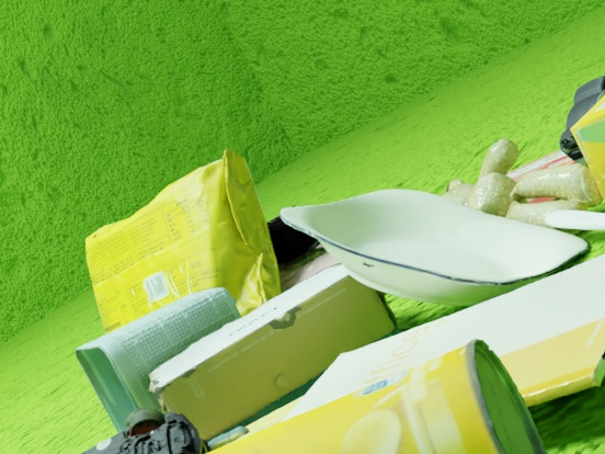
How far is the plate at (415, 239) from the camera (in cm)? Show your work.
Edges: (281, 212), (543, 276)
Real size ≈ 17.3 cm
Size in pixels = √((543 - 281)² + (276 - 212)²) = 270 px
Focal length ≈ 1010 px
Depth = focal length × real size / size in pixels = 1010 × 17.3 / 270 = 64.7 cm
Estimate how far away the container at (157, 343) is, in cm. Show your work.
Edges: (95, 392), (239, 313)
Real size ≈ 12.7 cm
Size in pixels = √((239 - 95)² + (392 - 313)²) = 164 px
Depth = focal length × real size / size in pixels = 1010 × 12.7 / 164 = 78.2 cm
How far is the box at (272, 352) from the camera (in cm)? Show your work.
Edges: (166, 411), (377, 292)
Real size ≈ 16.7 cm
Size in pixels = √((377 - 166)² + (411 - 292)²) = 242 px
Depth = focal length × real size / size in pixels = 1010 × 16.7 / 242 = 69.7 cm
